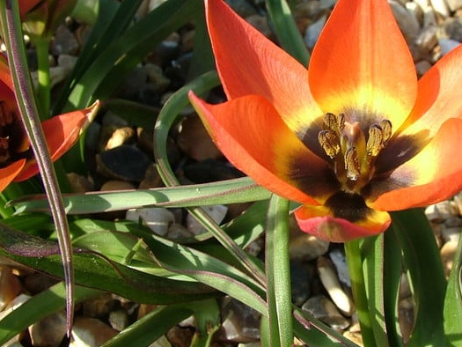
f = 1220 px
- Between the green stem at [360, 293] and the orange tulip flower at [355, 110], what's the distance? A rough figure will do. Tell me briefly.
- Straight line: 5cm.
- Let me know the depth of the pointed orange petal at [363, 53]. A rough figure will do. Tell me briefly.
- About 30cm.
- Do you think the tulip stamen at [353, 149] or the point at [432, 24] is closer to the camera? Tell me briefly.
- The tulip stamen at [353, 149] is closer to the camera.
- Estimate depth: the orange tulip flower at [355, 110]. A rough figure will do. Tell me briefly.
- It's 31cm away.
